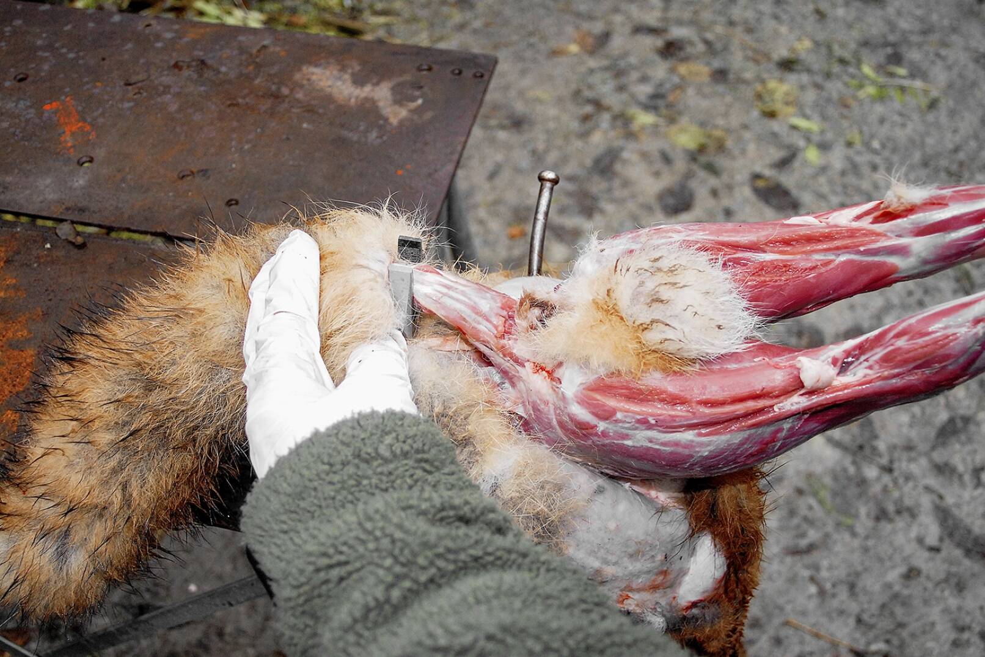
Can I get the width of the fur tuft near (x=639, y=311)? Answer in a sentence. The width across the fur tuft near (x=639, y=311) works out to 94 mm.
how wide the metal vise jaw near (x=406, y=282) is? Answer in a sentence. A grasp on the metal vise jaw near (x=406, y=282) requires a jaw opening of about 18 mm.
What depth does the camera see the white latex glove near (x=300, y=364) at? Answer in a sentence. The camera is separated from the white latex glove near (x=300, y=364) by 685 mm.
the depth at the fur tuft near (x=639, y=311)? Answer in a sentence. The fur tuft near (x=639, y=311) has a depth from the camera of 690 mm.
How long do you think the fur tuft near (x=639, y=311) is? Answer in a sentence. The real-world length of the fur tuft near (x=639, y=311) comes to approximately 174 mm.
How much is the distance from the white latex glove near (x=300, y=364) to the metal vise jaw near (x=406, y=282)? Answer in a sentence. The estimated distance from the metal vise jaw near (x=406, y=282) to the white latex glove near (x=300, y=364) is 109 mm.
